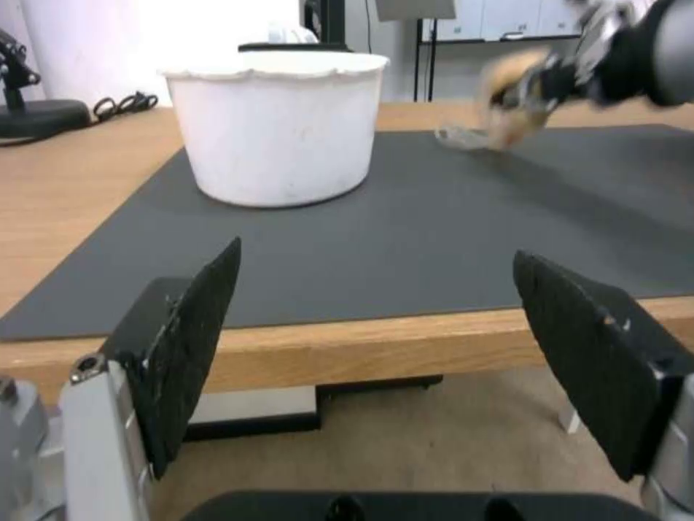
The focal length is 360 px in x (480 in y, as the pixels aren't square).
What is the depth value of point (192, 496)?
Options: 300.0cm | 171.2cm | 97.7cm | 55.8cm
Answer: 97.7cm
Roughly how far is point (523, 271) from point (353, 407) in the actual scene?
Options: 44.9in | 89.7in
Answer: 44.9in
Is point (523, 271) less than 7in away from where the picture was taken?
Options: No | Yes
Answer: Yes
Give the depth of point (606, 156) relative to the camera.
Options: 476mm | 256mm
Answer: 476mm
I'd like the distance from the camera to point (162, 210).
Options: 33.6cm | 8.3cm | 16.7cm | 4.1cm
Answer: 33.6cm
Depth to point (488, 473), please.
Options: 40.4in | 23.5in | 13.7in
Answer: 40.4in
